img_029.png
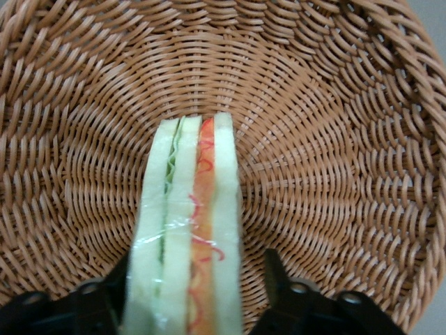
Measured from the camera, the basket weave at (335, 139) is 19 centimeters away.
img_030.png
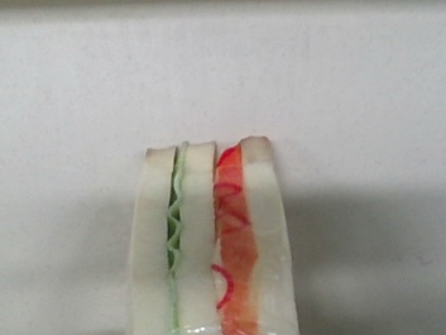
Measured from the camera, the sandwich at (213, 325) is 13 centimeters away.
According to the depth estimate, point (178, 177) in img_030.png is 17 centimeters from the camera.
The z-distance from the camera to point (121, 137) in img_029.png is 19 centimeters.
